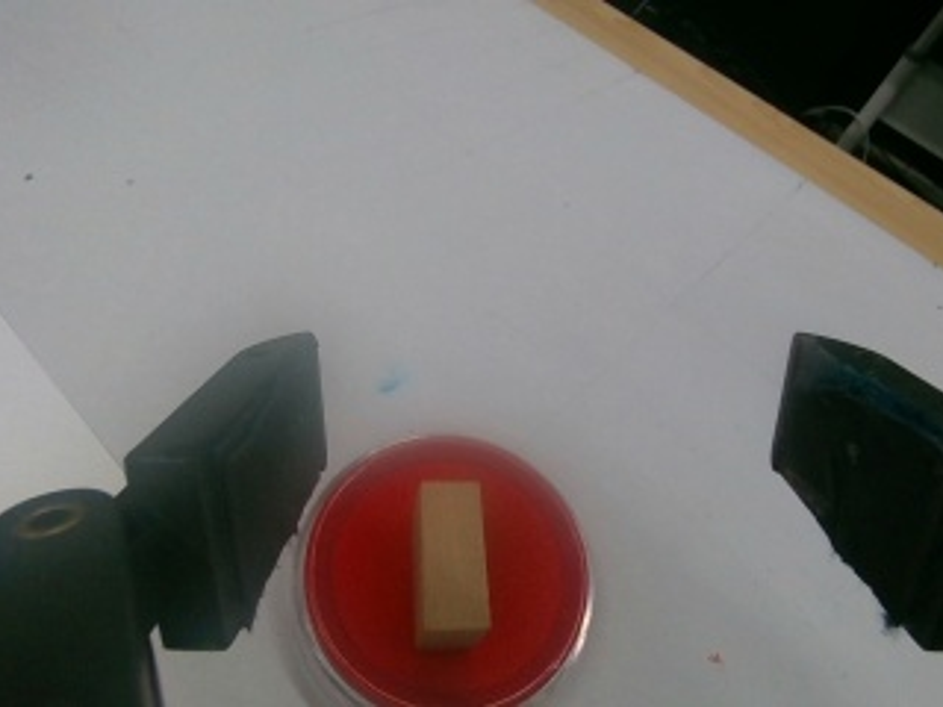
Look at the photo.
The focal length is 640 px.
Edge to edge, how wide is the small tan wooden block? Use millimeters. Roughly is fine.
=> 15 mm wide.
camera to the red ink dish distance pls
Use millimeters. Roughly is fine.
=> It's about 150 mm away.
How long is it, the small tan wooden block? Use millimeters. Roughly is fine.
=> Around 37 mm long.
Compute the depth of the small tan wooden block in camera coordinates. Use millimeters. Roughly is fine.
=> It's roughly 148 mm from the lens.
